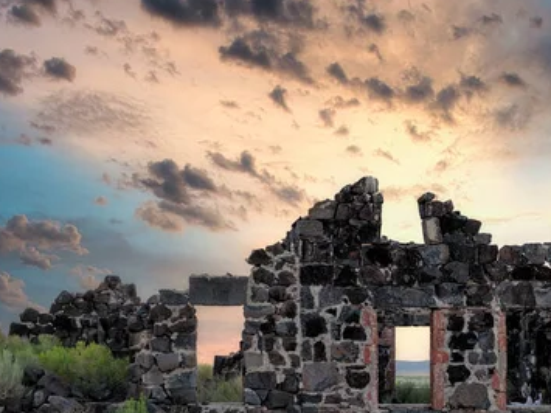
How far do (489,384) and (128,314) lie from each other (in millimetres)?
10882

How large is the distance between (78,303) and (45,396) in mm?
8834

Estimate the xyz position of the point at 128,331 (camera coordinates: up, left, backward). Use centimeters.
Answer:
(-310, 364, -2422)

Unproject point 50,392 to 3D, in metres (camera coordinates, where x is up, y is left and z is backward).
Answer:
(-3.12, 3.78, -16.51)

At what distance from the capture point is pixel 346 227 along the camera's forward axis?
56.3 feet

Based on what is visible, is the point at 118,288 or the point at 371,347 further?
the point at 118,288

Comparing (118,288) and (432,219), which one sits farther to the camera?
(118,288)

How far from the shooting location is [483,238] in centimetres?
1703

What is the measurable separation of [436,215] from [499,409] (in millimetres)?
3588

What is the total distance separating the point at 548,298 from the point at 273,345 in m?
4.95

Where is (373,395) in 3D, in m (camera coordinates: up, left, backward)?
(-3.32, -1.72, -16.94)

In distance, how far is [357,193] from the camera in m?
17.2

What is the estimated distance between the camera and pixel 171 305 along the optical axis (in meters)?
17.7

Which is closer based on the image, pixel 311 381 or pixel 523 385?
pixel 311 381

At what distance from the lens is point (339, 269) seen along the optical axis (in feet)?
55.9

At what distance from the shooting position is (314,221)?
56.3ft

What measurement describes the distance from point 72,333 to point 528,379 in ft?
37.4

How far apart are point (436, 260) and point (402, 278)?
2.24 ft

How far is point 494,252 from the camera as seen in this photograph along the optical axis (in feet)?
55.7

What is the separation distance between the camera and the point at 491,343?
16.8 m

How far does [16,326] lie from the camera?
24.9m
